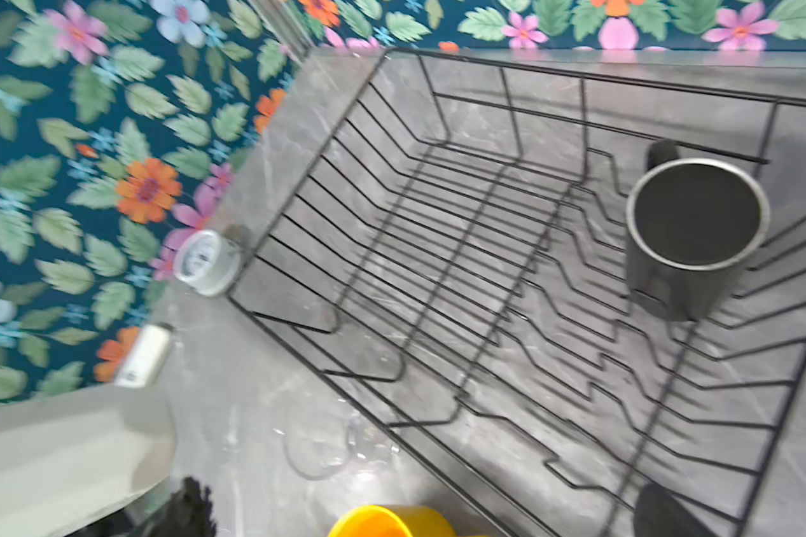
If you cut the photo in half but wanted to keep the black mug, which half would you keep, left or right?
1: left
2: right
2: right
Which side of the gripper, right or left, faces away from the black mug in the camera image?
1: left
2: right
1: left
